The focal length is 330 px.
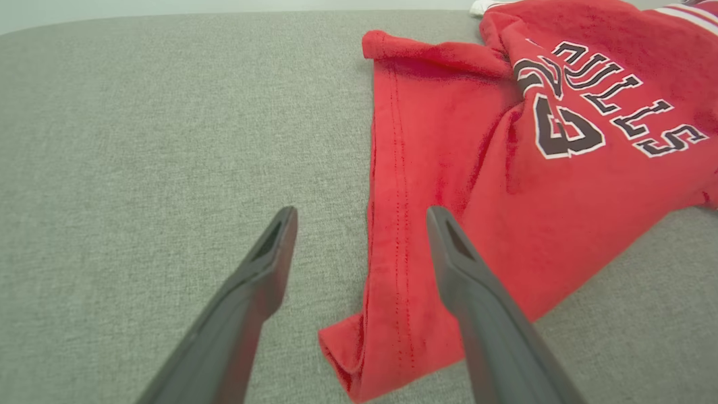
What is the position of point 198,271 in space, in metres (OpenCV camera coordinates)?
(-0.074, 0.032, 0.152)

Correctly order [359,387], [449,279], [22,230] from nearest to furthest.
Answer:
[449,279] < [359,387] < [22,230]

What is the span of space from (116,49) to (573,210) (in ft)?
1.15

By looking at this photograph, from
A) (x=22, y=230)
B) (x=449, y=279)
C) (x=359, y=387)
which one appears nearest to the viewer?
(x=449, y=279)

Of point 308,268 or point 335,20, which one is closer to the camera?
point 308,268

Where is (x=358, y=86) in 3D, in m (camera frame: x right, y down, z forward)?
(-0.001, -0.085, 0.236)

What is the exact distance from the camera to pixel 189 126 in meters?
0.20

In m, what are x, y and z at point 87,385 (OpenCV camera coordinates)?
(-0.106, 0.072, 0.126)

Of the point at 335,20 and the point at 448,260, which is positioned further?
the point at 335,20

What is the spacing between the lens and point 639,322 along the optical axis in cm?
16.4

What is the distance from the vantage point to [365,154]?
0.20 m

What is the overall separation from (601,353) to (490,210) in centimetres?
8.2

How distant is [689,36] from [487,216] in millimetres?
229

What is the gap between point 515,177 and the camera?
18.5 centimetres

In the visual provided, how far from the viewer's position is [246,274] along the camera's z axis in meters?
0.08

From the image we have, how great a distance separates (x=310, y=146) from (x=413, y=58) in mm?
109

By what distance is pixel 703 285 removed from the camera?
0.585ft

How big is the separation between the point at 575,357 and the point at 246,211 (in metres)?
0.17

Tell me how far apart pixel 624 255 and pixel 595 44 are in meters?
0.20

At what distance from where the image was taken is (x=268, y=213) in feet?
0.56

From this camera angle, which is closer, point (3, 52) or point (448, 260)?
point (448, 260)

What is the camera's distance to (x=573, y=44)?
280 millimetres

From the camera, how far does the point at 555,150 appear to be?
0.20 m
